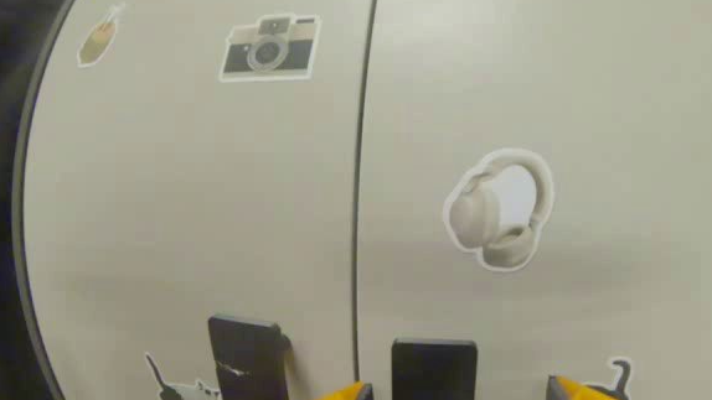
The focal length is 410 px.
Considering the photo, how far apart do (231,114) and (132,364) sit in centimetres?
17.0

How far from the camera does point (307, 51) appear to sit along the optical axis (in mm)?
168

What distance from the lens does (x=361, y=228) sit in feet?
0.525

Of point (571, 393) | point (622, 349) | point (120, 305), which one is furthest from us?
point (120, 305)

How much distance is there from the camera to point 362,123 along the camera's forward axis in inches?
6.34

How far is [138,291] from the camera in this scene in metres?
0.188

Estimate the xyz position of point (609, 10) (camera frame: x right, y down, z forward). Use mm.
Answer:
(109, -104, 138)

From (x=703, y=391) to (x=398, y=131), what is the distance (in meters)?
0.213

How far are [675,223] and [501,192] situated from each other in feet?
0.267

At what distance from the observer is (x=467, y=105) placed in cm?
15.2

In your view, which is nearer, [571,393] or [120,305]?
[571,393]

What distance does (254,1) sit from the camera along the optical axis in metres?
0.177

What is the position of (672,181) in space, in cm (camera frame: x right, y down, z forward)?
(13.3, -1.1, 13.1)

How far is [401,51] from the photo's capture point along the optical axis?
158mm

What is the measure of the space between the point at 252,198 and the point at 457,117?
0.310 ft

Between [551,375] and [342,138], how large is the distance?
0.470ft

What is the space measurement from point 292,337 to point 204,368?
0.059m

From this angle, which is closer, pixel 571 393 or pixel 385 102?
pixel 571 393

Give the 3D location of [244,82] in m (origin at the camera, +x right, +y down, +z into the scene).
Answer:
(-0.054, -0.061, 0.174)

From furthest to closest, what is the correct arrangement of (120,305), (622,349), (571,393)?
(120,305), (622,349), (571,393)

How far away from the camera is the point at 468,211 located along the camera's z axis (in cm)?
15.1

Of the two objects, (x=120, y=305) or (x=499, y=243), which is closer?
(x=499, y=243)

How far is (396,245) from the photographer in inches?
6.18
